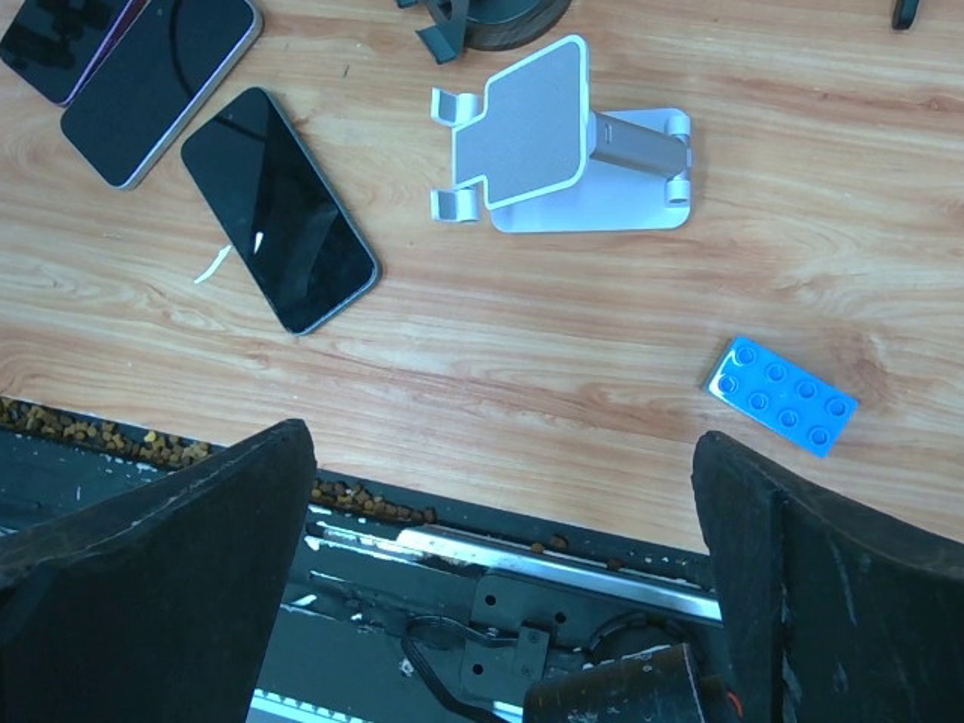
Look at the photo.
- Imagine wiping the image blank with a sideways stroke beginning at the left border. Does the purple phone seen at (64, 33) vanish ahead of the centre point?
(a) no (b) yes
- b
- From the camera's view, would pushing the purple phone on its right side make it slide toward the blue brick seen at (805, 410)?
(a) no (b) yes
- a
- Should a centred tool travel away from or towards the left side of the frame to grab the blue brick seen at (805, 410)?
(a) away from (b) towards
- a
